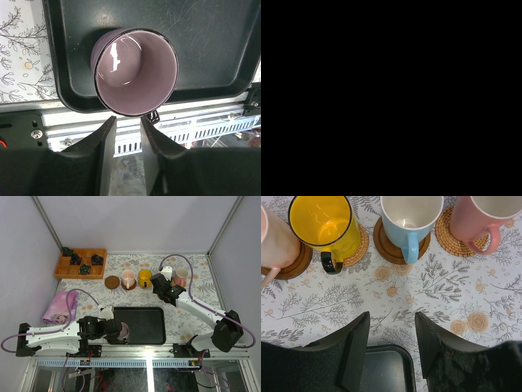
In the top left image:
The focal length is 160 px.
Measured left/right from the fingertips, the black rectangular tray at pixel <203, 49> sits thirteen centimetres right.
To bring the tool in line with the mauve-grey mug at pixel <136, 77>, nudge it right.
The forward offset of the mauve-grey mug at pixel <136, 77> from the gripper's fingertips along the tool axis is ten centimetres.
